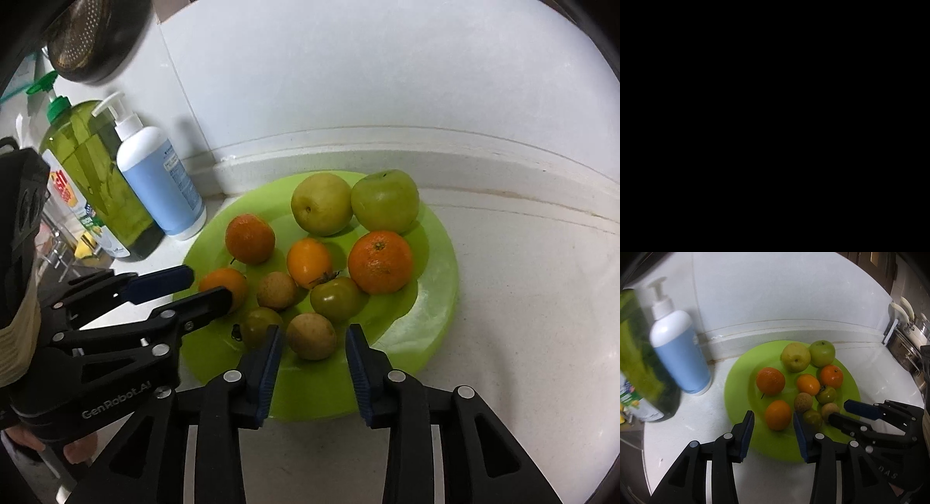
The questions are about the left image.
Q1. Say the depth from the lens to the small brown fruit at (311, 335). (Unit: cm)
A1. around 12.4 centimetres

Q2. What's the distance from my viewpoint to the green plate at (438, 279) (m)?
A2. around 0.140 metres

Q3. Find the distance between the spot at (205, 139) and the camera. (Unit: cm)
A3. around 23.8 centimetres

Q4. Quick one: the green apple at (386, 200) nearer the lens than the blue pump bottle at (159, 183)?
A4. yes

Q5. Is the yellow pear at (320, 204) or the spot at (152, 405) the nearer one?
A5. the spot at (152, 405)

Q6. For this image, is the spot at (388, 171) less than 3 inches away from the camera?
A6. no

